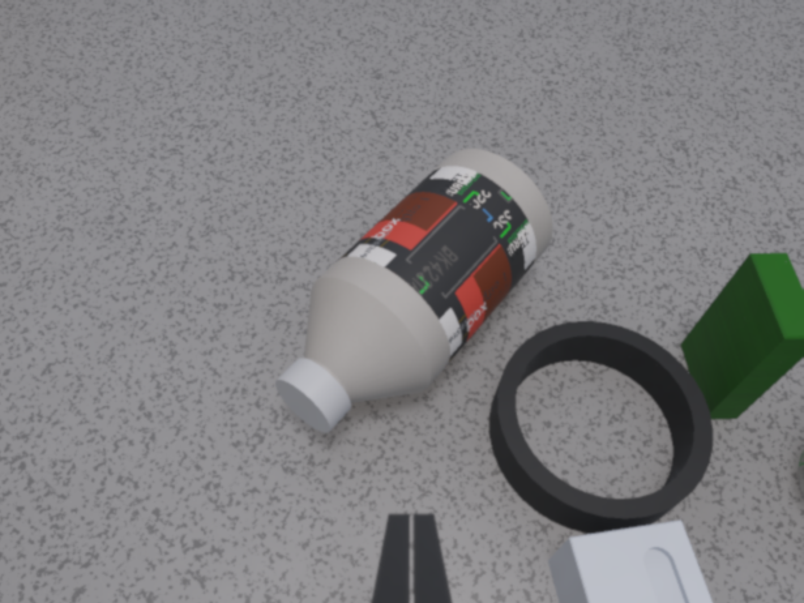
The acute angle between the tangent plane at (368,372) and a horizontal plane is 59 deg.
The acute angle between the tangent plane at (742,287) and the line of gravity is 0 deg.
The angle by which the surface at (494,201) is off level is 18 deg.
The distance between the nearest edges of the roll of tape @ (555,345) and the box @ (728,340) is 9 millimetres.
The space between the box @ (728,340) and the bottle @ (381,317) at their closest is 77 millimetres.
